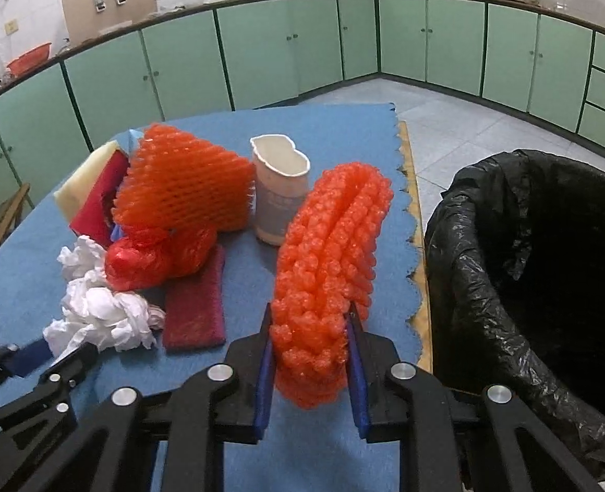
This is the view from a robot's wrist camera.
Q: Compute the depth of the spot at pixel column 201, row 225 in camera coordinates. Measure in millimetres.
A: Somewhere near 218 mm.
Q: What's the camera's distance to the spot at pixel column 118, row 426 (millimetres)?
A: Roughly 55 mm.
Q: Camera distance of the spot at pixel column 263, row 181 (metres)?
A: 0.217 m or so.
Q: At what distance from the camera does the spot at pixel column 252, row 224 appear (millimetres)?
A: I'd estimate 283 mm.
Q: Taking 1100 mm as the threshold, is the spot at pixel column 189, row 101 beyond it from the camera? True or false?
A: True
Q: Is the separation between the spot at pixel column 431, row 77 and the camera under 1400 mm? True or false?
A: False
